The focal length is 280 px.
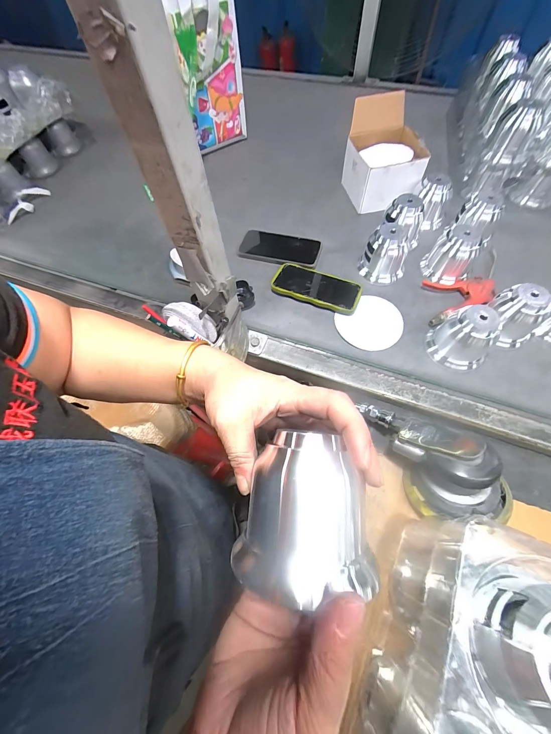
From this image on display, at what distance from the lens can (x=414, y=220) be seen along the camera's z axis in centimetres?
54.8

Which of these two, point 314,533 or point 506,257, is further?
point 506,257

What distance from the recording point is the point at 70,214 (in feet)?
2.378

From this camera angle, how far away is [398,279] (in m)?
0.562

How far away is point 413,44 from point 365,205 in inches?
73.48

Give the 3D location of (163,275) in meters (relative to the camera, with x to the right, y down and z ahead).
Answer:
(-0.231, -0.189, 0.587)

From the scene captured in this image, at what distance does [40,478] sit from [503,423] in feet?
1.733

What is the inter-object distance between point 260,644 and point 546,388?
1.790ft

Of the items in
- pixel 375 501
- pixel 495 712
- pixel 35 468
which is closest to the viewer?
pixel 35 468

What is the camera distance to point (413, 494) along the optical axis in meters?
0.374

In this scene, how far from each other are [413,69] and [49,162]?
221.2cm

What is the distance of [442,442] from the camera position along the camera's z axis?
0.334 metres

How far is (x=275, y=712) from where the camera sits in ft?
0.417

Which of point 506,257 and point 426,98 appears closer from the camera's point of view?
point 506,257

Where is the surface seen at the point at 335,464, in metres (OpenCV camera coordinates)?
(0.036, 0.058, 0.170)

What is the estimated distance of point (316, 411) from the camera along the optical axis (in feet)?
0.582

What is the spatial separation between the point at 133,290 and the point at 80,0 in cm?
45.3

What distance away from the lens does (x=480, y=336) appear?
407 millimetres

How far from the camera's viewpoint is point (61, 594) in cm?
11.5

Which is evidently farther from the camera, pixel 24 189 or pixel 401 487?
pixel 24 189

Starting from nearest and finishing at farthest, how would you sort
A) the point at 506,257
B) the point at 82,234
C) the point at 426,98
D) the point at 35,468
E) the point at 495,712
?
1. the point at 35,468
2. the point at 495,712
3. the point at 506,257
4. the point at 82,234
5. the point at 426,98

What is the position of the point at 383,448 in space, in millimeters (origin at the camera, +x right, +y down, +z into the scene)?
(162, 122, 425)

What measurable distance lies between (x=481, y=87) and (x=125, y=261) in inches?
38.18
